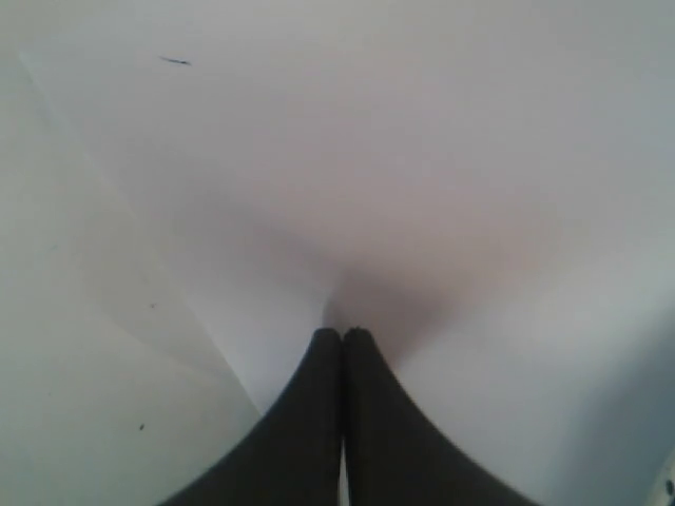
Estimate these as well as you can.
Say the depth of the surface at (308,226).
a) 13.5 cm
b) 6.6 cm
a
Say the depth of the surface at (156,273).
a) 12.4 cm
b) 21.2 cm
a
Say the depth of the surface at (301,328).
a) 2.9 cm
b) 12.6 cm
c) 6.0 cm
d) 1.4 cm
b
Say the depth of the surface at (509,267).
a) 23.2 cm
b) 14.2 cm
b
